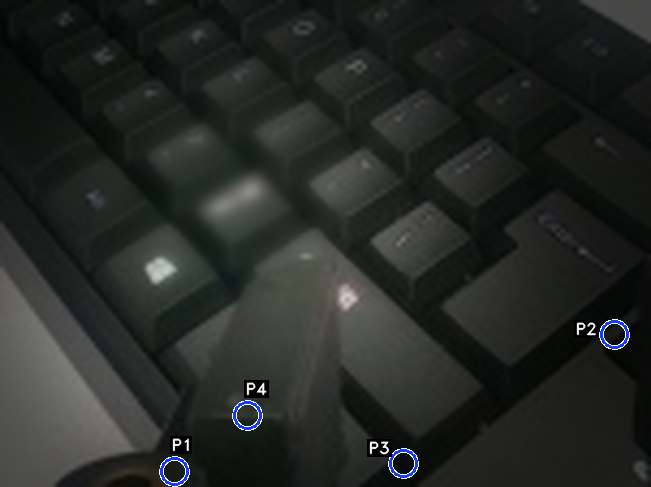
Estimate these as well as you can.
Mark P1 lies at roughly 7 centimeters from the camera.
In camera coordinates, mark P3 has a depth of 14 centimeters.
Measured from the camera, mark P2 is 15 centimeters away.
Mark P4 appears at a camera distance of 7 centimeters.
